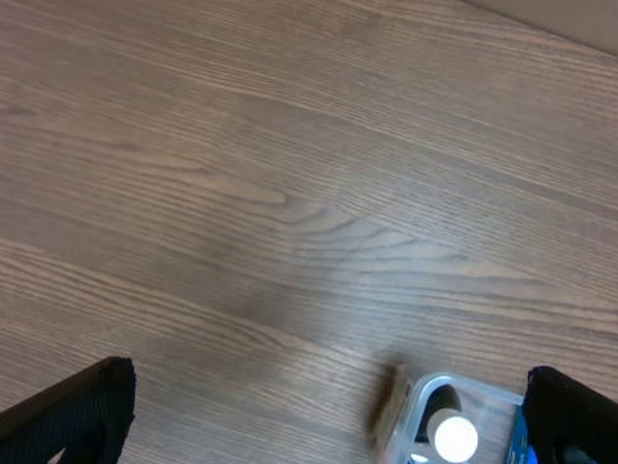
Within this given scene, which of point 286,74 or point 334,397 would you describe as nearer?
point 334,397

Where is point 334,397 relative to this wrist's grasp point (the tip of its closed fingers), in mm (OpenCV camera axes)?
(20, 119, 291)

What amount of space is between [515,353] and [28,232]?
47.3 centimetres

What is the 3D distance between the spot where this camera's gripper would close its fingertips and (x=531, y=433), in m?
0.048

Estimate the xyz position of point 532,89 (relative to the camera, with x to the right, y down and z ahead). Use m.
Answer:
(0.233, -0.149, 0.423)

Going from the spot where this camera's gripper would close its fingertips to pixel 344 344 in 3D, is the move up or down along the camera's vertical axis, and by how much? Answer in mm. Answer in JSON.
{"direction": "down", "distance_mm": 72}

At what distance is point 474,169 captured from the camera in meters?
0.413

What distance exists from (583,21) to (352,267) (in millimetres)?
343

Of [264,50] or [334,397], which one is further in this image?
[264,50]

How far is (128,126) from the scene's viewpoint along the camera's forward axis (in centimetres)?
40.7

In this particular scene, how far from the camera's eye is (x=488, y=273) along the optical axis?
1.319 ft

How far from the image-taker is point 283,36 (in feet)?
1.383

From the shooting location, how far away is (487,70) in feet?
1.391

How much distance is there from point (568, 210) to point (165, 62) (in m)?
0.429

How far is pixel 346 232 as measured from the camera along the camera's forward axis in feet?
1.319

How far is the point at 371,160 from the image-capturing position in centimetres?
41.0

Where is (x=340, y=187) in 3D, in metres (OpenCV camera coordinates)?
(0.031, -0.043, 0.407)

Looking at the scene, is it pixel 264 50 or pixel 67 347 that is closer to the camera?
pixel 67 347

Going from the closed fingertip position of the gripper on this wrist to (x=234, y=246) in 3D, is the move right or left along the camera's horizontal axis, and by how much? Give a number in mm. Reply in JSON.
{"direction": "left", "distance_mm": 73}

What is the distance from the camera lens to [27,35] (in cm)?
41.4

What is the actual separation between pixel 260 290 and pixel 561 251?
302 millimetres

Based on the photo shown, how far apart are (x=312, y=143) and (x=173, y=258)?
0.171m

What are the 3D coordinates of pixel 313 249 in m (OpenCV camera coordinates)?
(0.005, 0.017, 0.400)

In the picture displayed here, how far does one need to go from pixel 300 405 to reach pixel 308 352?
1.90 inches

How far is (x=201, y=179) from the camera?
15.89 inches
